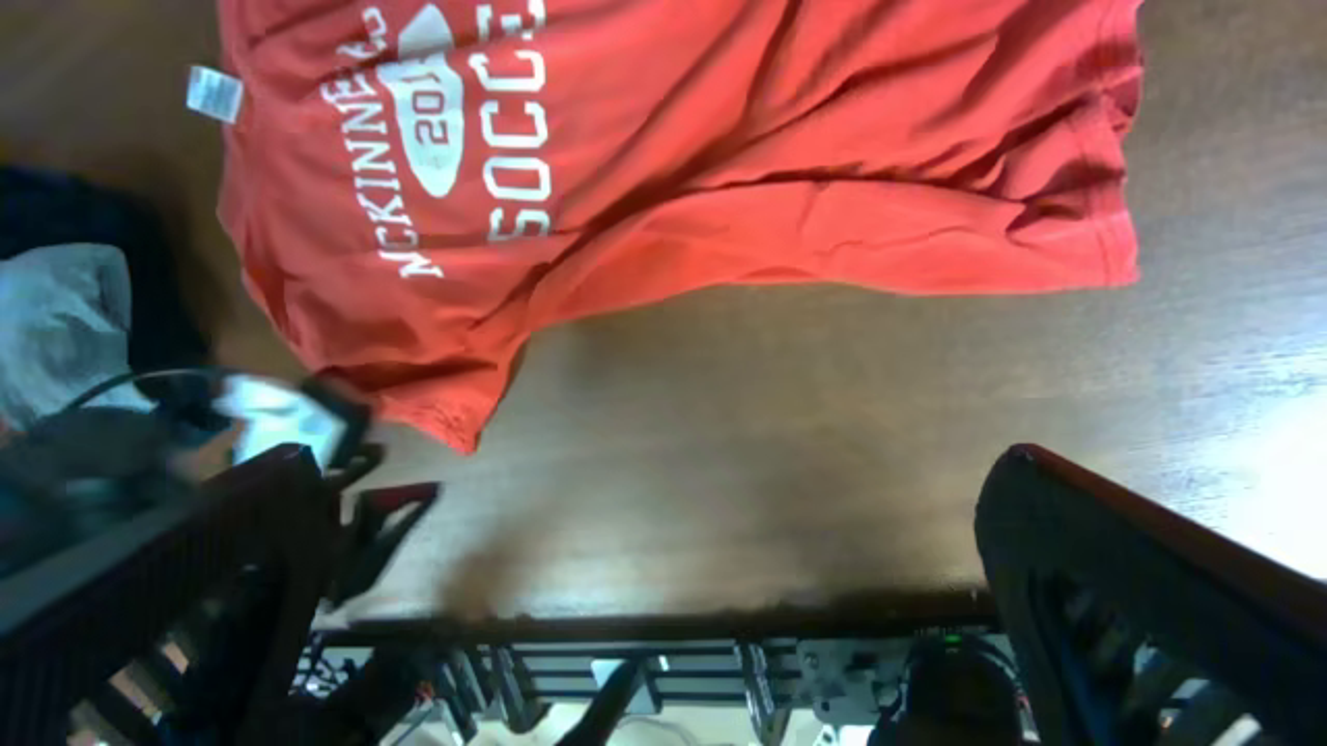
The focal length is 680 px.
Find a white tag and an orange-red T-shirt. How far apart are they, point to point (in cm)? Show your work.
White tag: pixel (214, 100), depth ≈ 54.7 cm
Orange-red T-shirt: pixel (523, 164), depth ≈ 46.4 cm
Difference in the image plane ≈ 28.3 cm
Depth difference = 54.7 - 46.4 = 8.3 cm
Distance = √(difference in the image plane² + depth difference²) = √(28.3² + 8.3²) = 29.5 cm
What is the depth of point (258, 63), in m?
0.529
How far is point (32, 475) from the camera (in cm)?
26.5
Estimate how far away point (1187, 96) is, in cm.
32.1
